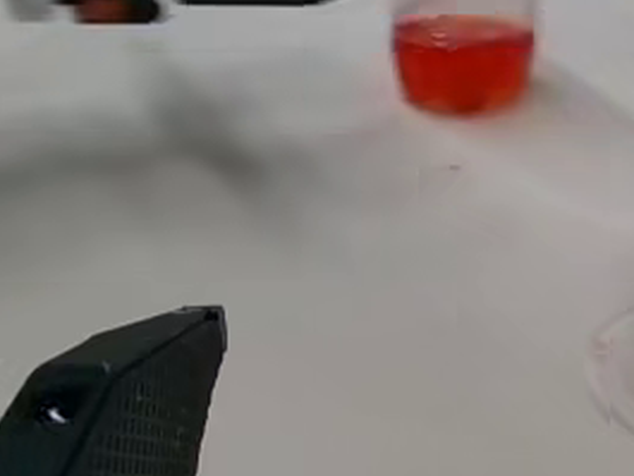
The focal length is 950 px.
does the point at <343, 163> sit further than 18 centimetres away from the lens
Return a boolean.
True

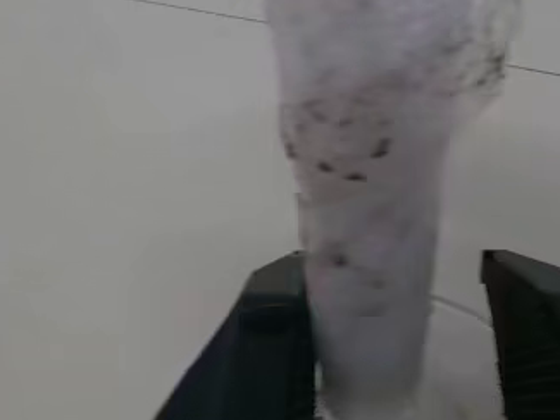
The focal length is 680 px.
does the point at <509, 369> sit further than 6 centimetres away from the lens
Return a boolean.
True

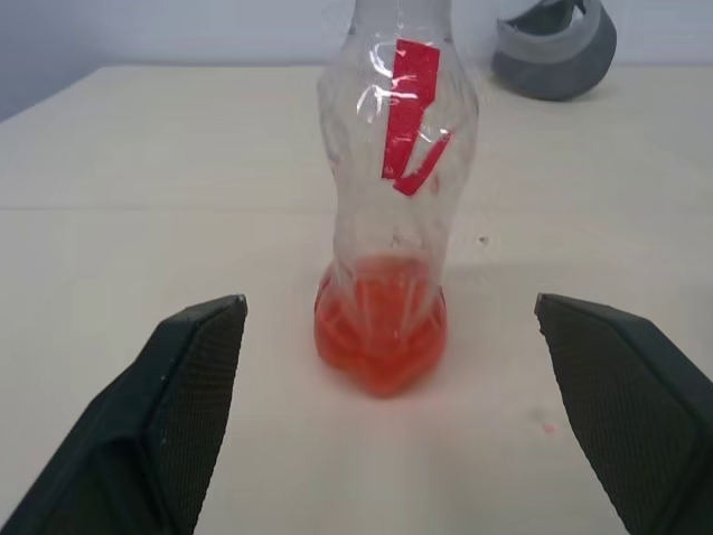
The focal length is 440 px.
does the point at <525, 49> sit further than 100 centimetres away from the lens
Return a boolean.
False

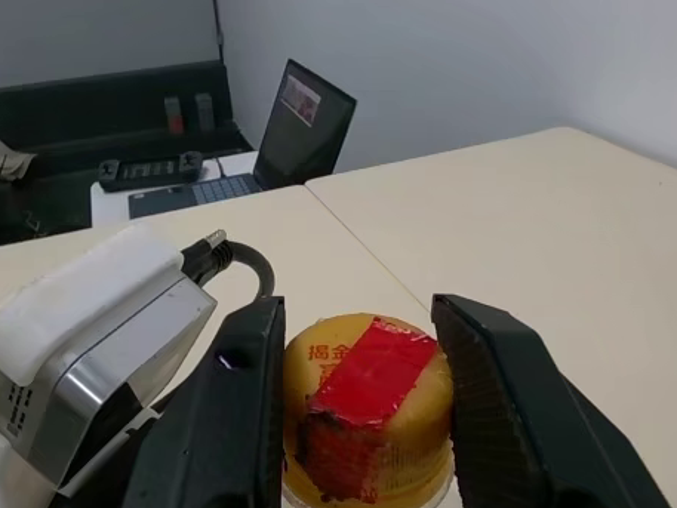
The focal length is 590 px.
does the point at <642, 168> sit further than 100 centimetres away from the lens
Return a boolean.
False

